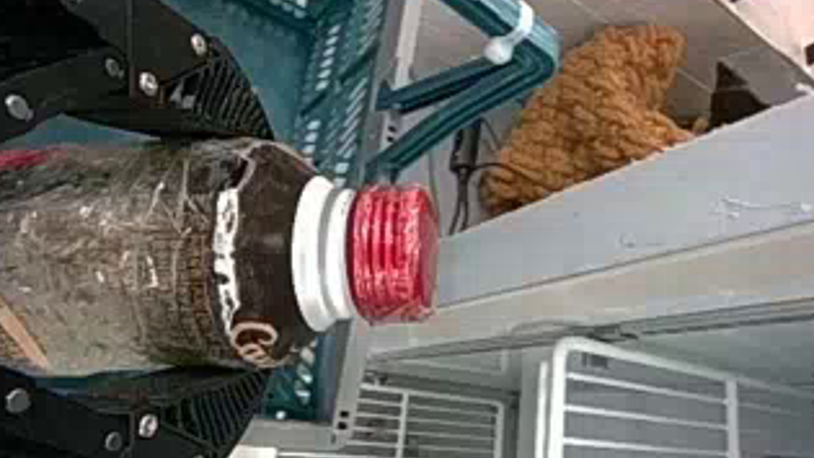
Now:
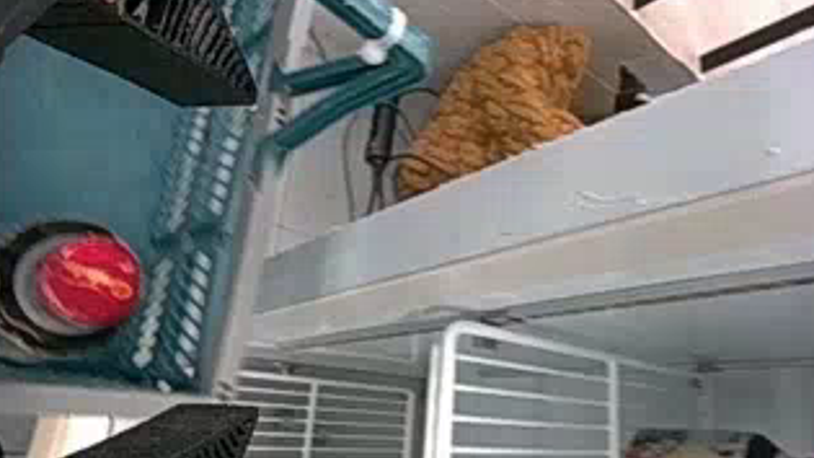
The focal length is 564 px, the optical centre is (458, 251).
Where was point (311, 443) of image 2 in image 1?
[403, 454]
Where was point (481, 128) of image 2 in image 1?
[569, 133]
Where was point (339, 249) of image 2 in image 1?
[443, 262]
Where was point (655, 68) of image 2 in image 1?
[756, 63]
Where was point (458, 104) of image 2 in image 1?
[544, 110]
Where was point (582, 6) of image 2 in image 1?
[674, 2]
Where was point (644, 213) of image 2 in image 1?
[807, 221]
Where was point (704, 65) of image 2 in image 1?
[810, 57]
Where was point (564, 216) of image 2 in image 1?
[704, 225]
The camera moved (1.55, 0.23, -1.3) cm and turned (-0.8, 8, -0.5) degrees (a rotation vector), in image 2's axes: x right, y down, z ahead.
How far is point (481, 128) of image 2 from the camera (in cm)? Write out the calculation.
Match in image 1: (569, 133)
Lens distortion: small
Without the rotation = (569, 133) rotated by (0.8, -8, 0.5) degrees = (490, 128)
Parallax in x = 490 - 481 = 9 px, too small to triangulate
Estimated depth ~ 109.6 cm
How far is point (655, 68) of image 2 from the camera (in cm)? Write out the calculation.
Match in image 1: (756, 63)
Lens distortion: small
Without the rotation = (756, 63) rotated by (0.8, -8, 0.5) degrees = (664, 68)
Parallax in x = 664 - 655 = 9 px, too small to triangulate
Estimated depth ~ 122.7 cm
